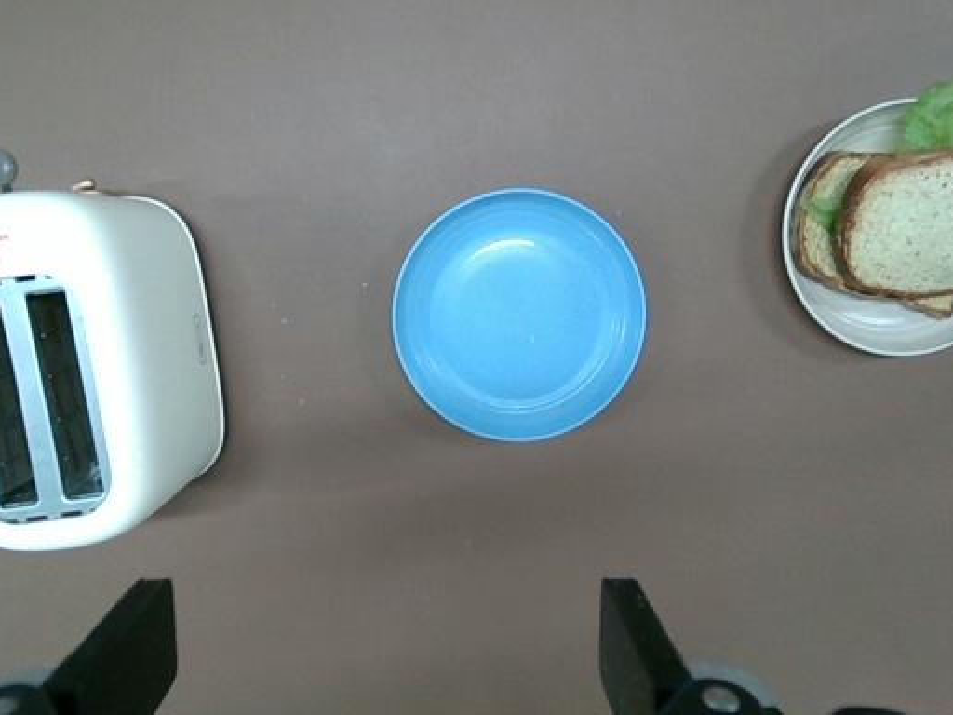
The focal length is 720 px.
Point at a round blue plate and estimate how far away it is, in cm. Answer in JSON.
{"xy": [522, 313], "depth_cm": 57.7}
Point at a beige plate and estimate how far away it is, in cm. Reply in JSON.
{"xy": [877, 324], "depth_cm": 57.7}
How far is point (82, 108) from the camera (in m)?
0.568
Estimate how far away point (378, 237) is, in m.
0.578
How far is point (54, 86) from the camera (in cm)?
56.6
